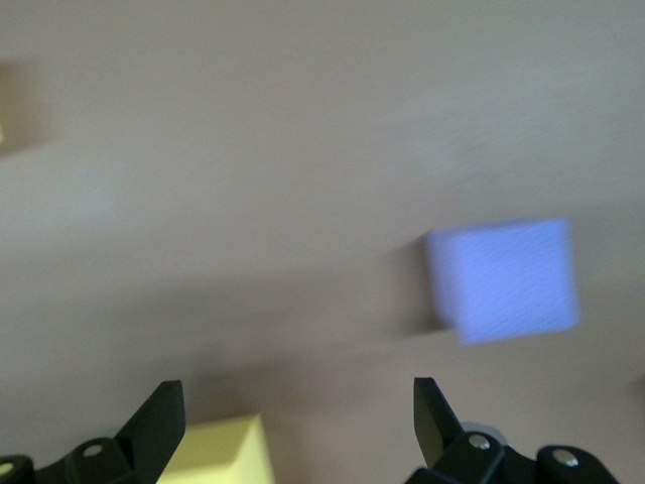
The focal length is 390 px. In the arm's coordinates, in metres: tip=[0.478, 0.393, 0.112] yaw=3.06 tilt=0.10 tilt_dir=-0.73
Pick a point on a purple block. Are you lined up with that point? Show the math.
Purple block: pixel (504, 280)
Where the gripper would land: (321, 319)
Gap right in the image: about 0.102 m
Gap up in the image: about 0.036 m
Image right, in the arm's axes = (cos(yaw), sin(yaw)) = (cos(3.06), sin(3.06)) = (-0.997, 0.082)
Image up, in the arm's axes = (-sin(yaw), cos(yaw)) = (-0.082, -0.997)
Move = gap right * image right + gap up * image up = 0.102 * (-0.997, 0.082) + 0.036 * (-0.082, -0.997) = (-0.105, -0.028) m
New position = tip + move = (0.478, 0.393) + (-0.105, -0.028) = (0.373, 0.365) m
Distance to move = sqrt((-0.105)^2 + (-0.028)^2) = 0.109 m
Lined up (within 0.02 m)? 0.109 >= 0.02, so no
